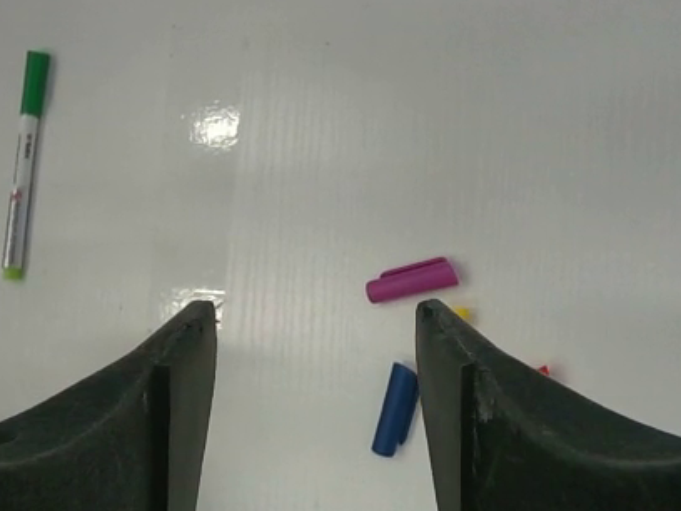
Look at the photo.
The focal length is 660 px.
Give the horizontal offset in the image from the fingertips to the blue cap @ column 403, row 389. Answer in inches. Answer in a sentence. The side offset from the fingertips to the blue cap @ column 403, row 389 works out to 1.5 inches right.
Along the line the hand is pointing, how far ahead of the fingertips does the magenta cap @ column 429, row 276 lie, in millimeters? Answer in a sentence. To be level with the magenta cap @ column 429, row 276, the gripper must still advance 91 millimeters.
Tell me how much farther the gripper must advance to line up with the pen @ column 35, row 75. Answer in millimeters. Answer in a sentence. In the pointing direction, the distance still to close between the jaws and the pen @ column 35, row 75 is 247 millimeters.
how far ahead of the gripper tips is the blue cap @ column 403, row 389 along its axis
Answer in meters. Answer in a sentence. The fingertips would come level with the blue cap @ column 403, row 389 after a forward move of 0.052 meters.
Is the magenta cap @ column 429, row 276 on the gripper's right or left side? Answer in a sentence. For alignment with the magenta cap @ column 429, row 276, the direction of travel is right.
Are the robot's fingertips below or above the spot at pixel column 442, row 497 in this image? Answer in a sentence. The robot's fingertips appear above the spot at pixel column 442, row 497 in the image.
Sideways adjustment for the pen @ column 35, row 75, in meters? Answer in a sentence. The side-to-side move that centers the gripper on the pen @ column 35, row 75 is 0.172 meters left.
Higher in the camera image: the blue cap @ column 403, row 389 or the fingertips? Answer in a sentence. The fingertips are higher in the camera image.
